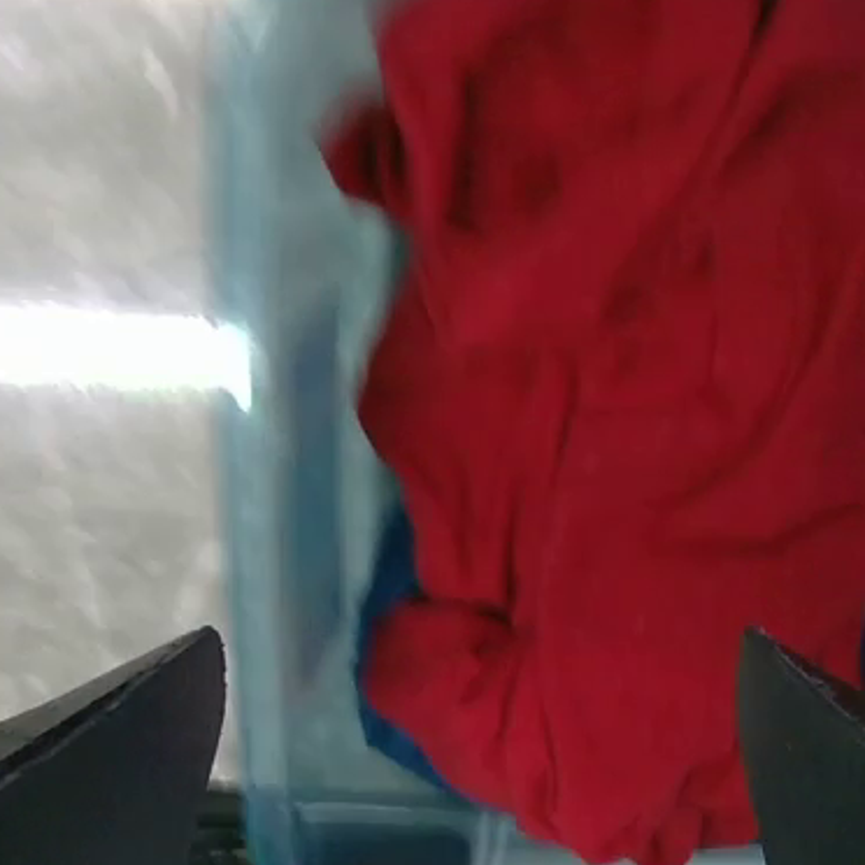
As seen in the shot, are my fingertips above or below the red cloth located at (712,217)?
Below.

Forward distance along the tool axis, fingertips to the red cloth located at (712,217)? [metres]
Around 0.130 m.

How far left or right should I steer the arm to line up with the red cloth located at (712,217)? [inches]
Right by 2.2 in.

